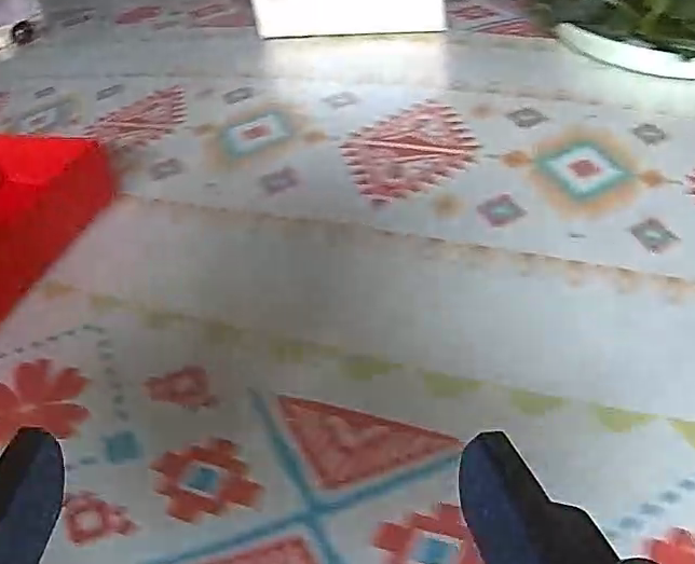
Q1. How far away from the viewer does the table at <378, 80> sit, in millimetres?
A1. 412 millimetres

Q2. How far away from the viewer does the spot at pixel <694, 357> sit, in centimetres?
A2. 22.2 centimetres

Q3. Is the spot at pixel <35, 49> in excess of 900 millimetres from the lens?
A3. no

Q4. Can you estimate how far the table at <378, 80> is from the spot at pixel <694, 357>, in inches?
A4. 10.6 inches

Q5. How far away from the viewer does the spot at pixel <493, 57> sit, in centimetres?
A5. 41.9 centimetres

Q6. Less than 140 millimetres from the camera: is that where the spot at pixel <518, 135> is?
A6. no

